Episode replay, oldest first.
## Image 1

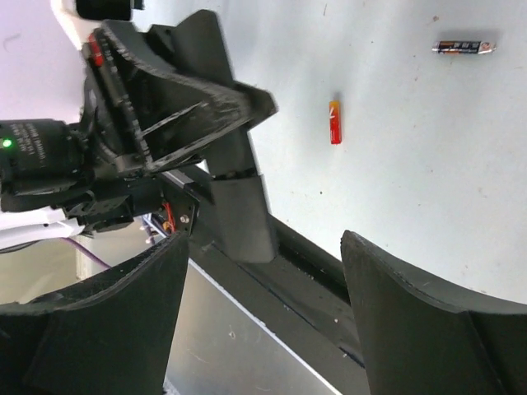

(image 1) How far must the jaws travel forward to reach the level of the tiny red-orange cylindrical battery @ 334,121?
7.2 in
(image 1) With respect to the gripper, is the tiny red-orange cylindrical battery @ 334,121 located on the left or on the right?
Right
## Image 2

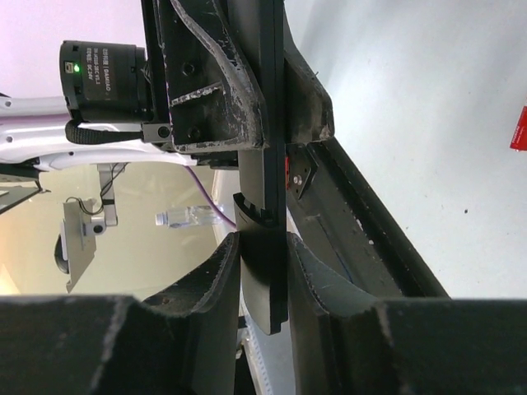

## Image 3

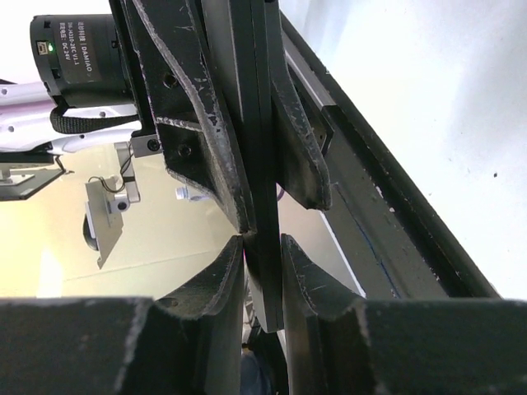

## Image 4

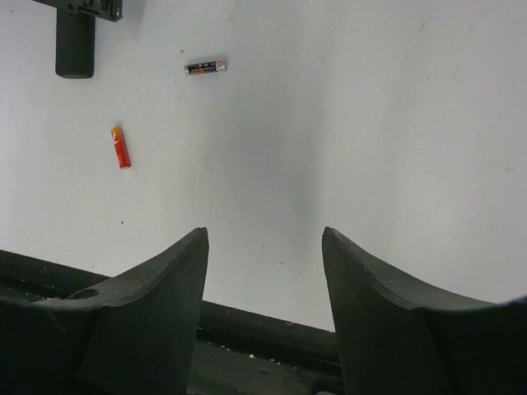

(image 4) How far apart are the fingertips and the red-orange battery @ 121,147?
9.7 in
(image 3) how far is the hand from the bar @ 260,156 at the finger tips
2.4 in
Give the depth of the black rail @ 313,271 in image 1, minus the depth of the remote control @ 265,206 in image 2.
10.9 in
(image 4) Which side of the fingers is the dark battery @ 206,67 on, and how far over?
2.3 in to the left
